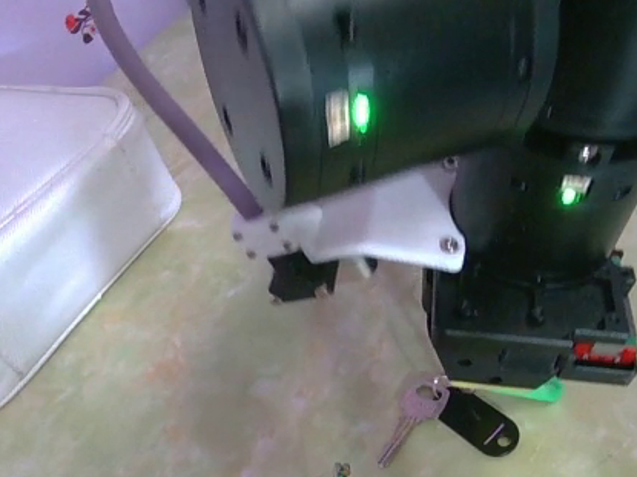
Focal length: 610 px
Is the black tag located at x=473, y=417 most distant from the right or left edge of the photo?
left

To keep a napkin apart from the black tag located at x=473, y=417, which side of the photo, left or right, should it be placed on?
left

